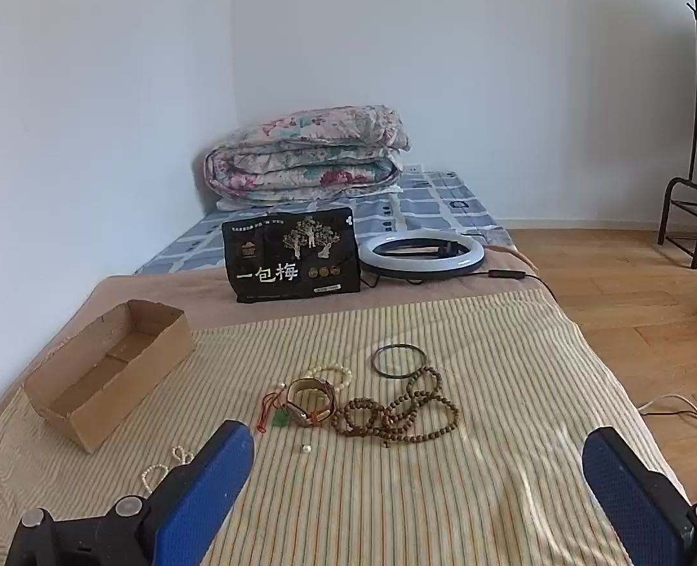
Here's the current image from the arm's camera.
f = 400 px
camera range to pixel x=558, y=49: 1.48 m
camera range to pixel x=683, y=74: 1.36 m
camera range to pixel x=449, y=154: 1.78 m
